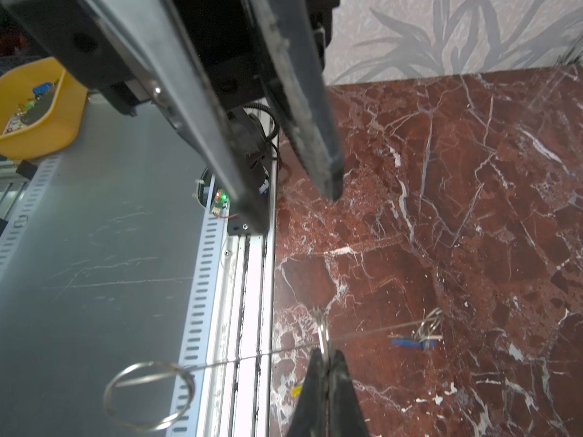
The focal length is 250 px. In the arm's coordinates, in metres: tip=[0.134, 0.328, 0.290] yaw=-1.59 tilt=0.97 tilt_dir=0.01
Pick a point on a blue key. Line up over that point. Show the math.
Blue key: pixel (412, 342)
Spot straight below the gripper: (331, 363)
Offset right in the image ≈ 0.116 m
Offset up in the image ≈ 0.022 m
Image right, in the arm's axes = (cos(yaw), sin(yaw)) = (cos(-1.59), sin(-1.59)) = (-0.019, -1.000)
Image up, in the arm's axes = (-sin(yaw), cos(yaw)) = (1.000, -0.019)
Move = offset right · image right + offset up · image up = 0.116 · (-0.019, -1.000) + 0.022 · (1.000, -0.019) = (0.020, -0.116) m
Goal = tip + move = (0.134, 0.328) + (0.020, -0.116) = (0.154, 0.212) m
Distance to move = √(0.020² + (-0.116)²) = 0.118 m
Lined up before the move (within 0.02 m)? 0.118 ≥ 0.02, so no
